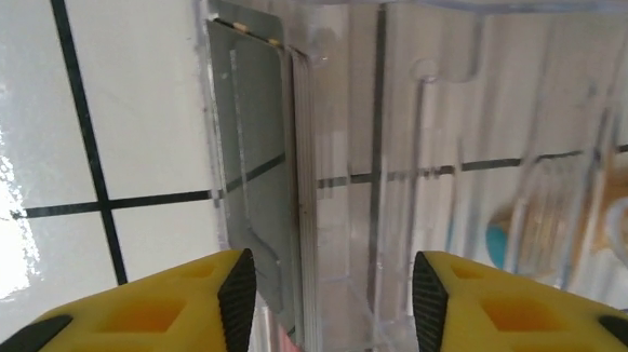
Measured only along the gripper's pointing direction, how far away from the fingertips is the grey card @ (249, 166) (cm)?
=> 3.4 cm from the fingertips.
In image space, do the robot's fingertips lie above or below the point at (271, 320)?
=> The robot's fingertips appear above the point at (271, 320) in the picture.
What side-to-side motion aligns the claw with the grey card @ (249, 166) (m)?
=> From here, 0.024 m left.
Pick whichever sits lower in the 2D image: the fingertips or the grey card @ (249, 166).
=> The fingertips are lower in the 2D image.
